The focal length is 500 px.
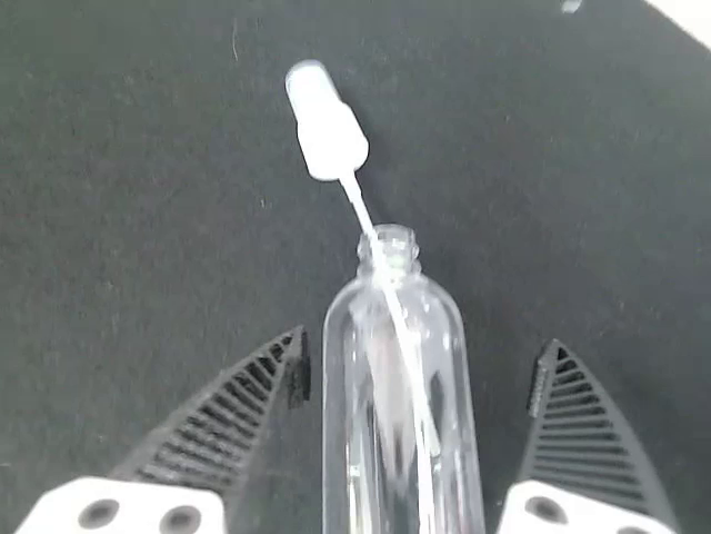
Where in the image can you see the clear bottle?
(394, 378)

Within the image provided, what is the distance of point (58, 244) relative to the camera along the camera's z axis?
0.192m

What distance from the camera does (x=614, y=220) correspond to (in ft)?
0.628

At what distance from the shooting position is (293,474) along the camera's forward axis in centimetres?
16.4

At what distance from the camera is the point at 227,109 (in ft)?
0.678

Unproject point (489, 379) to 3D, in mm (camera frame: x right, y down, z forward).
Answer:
(49, 41, 175)

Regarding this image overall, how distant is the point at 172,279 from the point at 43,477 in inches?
3.07

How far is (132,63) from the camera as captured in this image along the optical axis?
0.214 m

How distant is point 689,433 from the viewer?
17.1 centimetres

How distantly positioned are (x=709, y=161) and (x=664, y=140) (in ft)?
0.061

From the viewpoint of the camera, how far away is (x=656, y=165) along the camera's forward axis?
0.198 m

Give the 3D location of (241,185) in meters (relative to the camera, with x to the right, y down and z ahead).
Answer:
(-0.042, -0.030, 0.197)

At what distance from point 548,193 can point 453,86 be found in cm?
5.9

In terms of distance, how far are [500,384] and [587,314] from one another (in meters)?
0.041

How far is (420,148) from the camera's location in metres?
0.200
